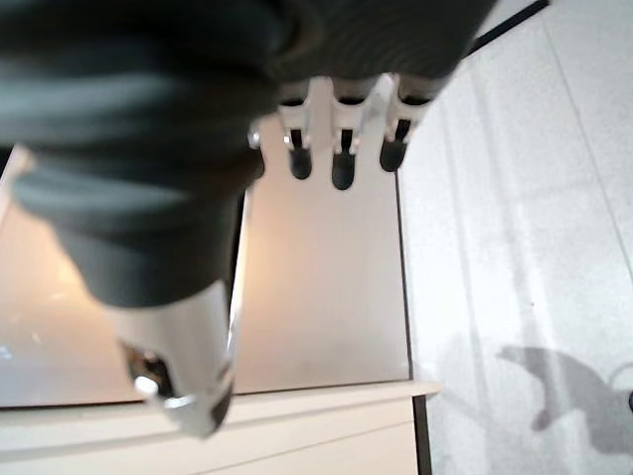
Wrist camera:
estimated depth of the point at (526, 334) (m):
0.638
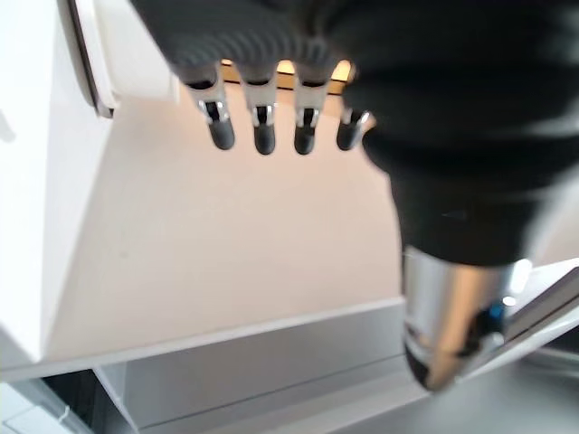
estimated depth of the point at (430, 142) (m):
0.057
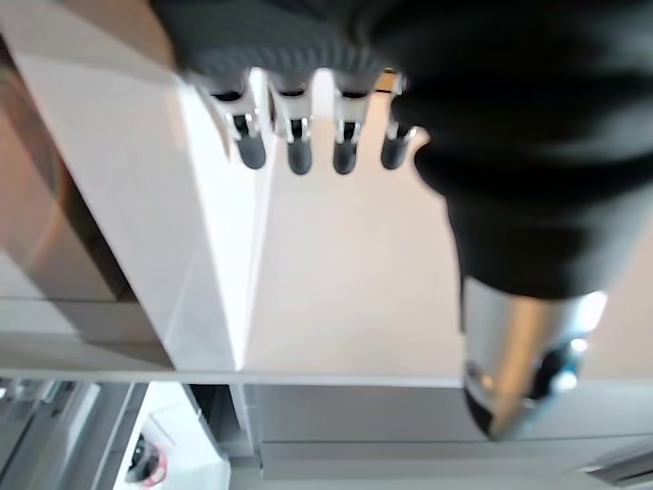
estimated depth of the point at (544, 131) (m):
0.050
